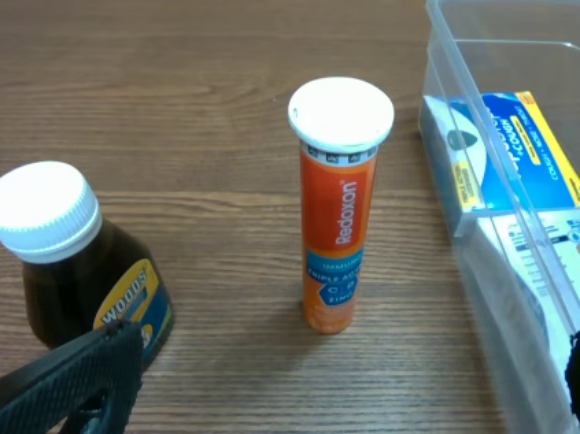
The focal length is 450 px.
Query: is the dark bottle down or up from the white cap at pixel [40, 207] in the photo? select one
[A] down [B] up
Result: [A] down
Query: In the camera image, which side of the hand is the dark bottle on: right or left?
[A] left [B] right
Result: [A] left
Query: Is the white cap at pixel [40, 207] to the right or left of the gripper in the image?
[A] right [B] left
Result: [B] left
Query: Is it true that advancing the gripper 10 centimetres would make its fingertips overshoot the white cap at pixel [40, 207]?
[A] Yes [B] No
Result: [A] Yes
